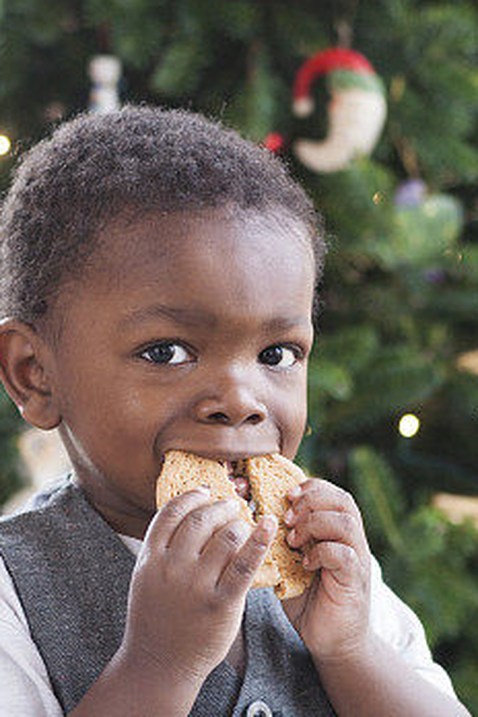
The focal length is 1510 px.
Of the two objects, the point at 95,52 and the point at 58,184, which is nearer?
the point at 58,184

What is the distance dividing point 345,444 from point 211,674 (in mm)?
855

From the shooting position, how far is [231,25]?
1.58m

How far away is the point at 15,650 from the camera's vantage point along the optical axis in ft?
2.59

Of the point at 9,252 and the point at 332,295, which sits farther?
the point at 332,295

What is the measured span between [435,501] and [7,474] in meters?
0.45

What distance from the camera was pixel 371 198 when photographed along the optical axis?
1.48m

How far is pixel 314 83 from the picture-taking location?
1.56 metres

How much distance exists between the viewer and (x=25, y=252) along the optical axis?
0.85 m

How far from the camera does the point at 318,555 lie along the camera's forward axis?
31.0 inches

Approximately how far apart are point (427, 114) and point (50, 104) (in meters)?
0.41

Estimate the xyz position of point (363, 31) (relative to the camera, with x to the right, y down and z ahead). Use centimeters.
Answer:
(13, -35, 165)

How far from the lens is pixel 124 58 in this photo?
158 cm

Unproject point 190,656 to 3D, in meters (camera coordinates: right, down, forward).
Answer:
(-0.02, 0.14, 0.72)

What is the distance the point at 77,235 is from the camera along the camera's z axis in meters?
0.81

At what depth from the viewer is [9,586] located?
2.66ft

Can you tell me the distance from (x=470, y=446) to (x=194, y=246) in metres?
0.95

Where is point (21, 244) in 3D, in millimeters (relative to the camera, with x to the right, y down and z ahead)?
(-120, -63, 852)

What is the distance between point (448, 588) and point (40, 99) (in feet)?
2.30

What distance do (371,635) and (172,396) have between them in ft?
0.59
